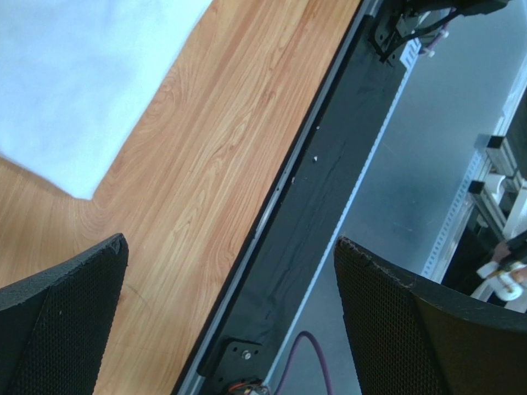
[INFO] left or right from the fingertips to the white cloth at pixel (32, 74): Left
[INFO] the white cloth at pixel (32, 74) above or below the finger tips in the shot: Above
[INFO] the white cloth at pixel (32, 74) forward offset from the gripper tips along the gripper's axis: 142 millimeters
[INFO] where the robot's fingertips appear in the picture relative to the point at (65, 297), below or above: Above
